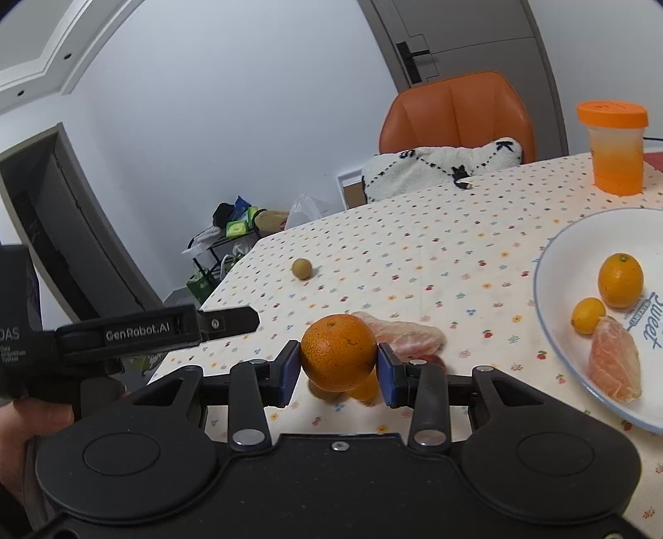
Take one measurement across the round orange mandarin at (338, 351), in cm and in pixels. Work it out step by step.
True size ≈ 3.5 cm
Opposite edges: (338, 314), (338, 392)
Size in the image = 392 - 314 = 78 px
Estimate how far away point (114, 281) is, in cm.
231.6
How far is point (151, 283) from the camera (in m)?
2.579
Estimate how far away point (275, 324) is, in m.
0.328
